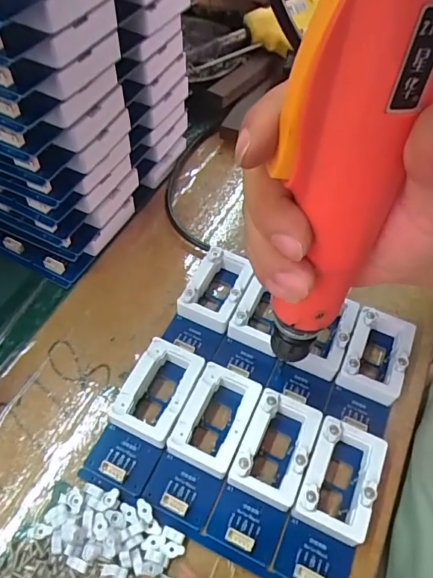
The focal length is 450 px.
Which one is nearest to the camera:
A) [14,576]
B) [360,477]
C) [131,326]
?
[14,576]

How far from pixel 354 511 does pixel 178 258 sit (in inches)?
8.44

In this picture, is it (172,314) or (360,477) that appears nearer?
(360,477)

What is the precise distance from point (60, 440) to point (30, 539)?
0.055 m

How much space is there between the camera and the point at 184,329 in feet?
1.068

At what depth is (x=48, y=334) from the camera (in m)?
0.320

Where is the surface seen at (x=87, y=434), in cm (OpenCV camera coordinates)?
(-8.2, 9.3, 28.4)

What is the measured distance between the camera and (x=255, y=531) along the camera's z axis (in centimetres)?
25.4

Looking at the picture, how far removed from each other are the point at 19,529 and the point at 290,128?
10.00 inches

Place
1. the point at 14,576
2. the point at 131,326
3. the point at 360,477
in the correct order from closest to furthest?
1. the point at 14,576
2. the point at 360,477
3. the point at 131,326

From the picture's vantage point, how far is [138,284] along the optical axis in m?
0.352

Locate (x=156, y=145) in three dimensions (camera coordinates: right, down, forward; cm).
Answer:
(-5.2, -12.4, 38.7)

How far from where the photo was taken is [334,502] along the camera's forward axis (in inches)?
10.66

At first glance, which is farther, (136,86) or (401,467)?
(136,86)

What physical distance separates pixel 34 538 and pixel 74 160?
231 millimetres

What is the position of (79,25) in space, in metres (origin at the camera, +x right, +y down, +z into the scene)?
(-0.077, -0.148, 0.251)

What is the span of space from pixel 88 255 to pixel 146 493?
0.610ft

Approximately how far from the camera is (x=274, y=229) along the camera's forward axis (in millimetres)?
183

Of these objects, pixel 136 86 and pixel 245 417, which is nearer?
pixel 245 417

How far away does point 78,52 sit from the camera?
25.8 centimetres

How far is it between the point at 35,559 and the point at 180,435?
0.100m

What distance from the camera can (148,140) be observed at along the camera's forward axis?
37.8cm

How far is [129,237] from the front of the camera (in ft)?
1.224
